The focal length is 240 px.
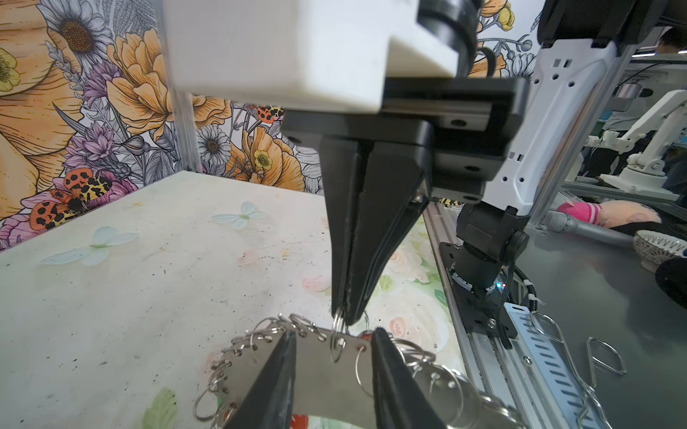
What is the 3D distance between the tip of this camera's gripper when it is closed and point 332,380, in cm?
3.5

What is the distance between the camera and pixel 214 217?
0.525m

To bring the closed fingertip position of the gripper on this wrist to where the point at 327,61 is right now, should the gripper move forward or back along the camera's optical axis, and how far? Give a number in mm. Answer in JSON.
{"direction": "back", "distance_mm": 59}

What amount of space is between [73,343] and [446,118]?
0.428 meters

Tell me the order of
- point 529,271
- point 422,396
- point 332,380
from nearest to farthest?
point 422,396
point 332,380
point 529,271

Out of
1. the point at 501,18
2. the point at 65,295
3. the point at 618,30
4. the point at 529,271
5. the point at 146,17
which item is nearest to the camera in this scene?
the point at 618,30

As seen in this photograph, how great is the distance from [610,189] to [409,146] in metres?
1.250

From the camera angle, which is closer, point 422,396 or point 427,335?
point 422,396

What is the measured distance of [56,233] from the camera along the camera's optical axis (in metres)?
0.431

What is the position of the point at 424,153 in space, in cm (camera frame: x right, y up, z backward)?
(3.3, 1.8, -9.0)

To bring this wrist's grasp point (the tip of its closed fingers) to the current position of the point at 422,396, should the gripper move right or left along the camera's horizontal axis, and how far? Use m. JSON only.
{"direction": "right", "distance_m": 0.024}

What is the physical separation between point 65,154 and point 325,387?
25.88 inches

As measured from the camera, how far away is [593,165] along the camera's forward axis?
98.5 cm

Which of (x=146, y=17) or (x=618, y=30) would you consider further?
(x=146, y=17)

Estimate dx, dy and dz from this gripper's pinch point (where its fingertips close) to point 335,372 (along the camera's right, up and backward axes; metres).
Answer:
(0.001, -0.023, -0.021)

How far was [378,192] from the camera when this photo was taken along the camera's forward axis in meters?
0.097

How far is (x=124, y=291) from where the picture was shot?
342mm

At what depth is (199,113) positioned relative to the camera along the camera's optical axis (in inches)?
28.49

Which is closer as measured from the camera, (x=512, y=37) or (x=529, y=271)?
(x=529, y=271)

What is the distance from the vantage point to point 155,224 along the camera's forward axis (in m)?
0.484

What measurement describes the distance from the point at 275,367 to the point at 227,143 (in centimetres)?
78.0

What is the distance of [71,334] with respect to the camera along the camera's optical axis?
11.22 inches

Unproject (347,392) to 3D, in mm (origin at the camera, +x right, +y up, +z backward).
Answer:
(6, -84, -116)

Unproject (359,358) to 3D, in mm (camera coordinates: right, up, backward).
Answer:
(11, -67, -112)

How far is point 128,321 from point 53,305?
0.109 m

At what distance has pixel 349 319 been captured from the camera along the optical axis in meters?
0.112

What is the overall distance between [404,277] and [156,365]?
357 millimetres
